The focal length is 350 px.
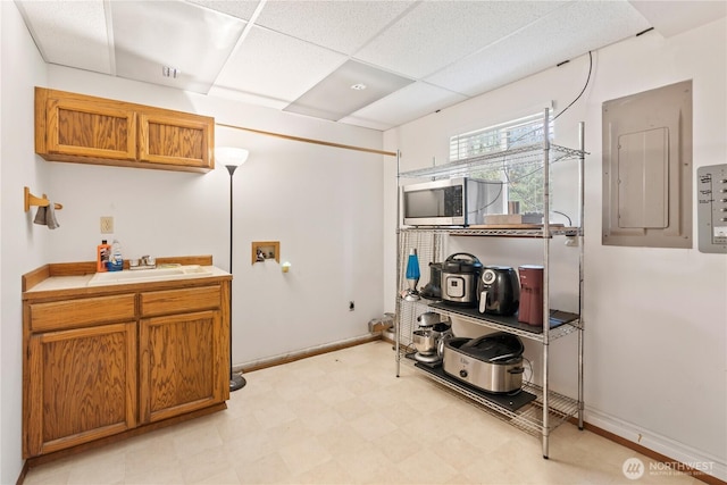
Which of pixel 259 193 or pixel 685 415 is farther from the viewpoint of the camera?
pixel 259 193

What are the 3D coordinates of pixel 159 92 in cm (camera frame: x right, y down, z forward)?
(-151, -111, 263)

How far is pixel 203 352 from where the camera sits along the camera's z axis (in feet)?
7.49

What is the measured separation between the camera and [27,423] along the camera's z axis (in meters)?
1.77

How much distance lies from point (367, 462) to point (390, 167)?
279 cm

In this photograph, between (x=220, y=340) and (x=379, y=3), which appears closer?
(x=379, y=3)

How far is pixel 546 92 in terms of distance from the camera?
241cm

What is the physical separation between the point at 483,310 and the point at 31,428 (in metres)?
2.54

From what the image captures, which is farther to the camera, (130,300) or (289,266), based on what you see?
(289,266)

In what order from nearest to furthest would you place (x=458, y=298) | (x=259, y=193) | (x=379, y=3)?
(x=379, y=3)
(x=458, y=298)
(x=259, y=193)

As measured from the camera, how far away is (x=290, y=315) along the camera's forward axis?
10.9 ft

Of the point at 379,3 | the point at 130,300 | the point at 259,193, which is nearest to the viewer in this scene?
the point at 379,3

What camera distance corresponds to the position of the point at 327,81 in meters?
2.59

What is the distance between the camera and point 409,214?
2.87 m

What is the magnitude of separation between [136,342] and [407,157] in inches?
108

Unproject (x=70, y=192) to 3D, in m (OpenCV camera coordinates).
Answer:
(-1.95, -0.33, 2.36)

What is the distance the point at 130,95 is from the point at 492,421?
3331 mm

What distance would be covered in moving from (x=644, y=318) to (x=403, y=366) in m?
1.80

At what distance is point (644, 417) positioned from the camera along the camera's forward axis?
198 centimetres

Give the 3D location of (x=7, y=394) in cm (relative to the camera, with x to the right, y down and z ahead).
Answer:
(-156, 67, 156)

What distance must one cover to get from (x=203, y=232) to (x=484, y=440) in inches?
97.4

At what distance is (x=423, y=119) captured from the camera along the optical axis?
3398mm

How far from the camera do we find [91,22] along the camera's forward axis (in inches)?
71.9
